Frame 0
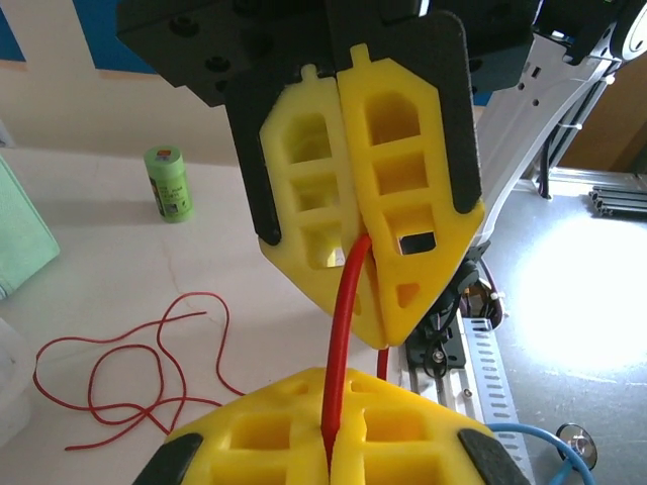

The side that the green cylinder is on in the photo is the left.
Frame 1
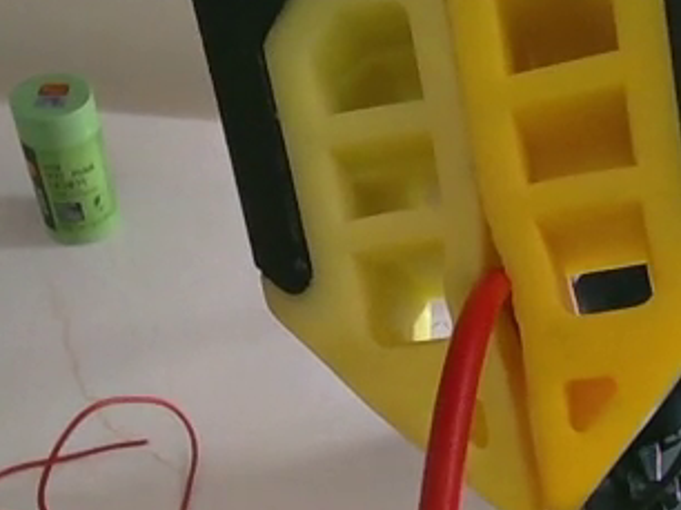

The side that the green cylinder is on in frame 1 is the left.
